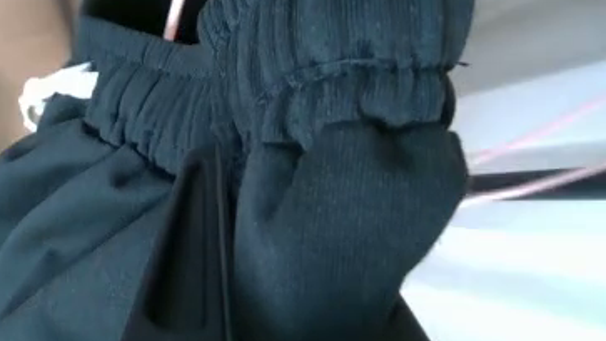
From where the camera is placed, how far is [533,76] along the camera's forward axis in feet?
2.78

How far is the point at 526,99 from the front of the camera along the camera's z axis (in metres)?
0.87

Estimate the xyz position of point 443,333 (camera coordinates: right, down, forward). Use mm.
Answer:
(314, 373, 1277)

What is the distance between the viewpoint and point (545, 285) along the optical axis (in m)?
0.97

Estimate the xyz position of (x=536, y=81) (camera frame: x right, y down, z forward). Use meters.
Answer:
(0.335, -0.130, 0.845)

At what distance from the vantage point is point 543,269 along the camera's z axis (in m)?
0.96

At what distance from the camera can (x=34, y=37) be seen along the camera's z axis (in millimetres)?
1104

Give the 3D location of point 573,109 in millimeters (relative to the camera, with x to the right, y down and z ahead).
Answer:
(369, -84, 811)

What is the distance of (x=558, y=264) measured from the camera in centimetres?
93.1

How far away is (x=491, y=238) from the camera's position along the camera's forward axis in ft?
3.43

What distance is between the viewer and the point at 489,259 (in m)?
1.07

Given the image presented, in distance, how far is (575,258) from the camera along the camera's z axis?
2.948ft
